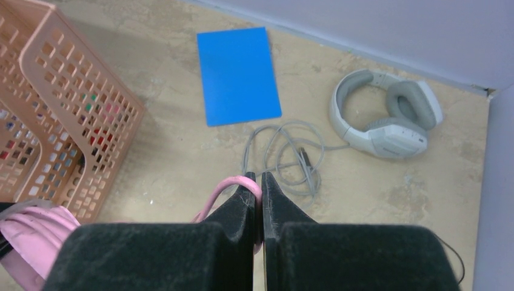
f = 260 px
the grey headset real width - 197 mm.
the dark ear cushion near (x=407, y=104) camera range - 525 mm.
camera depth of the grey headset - 470 mm.
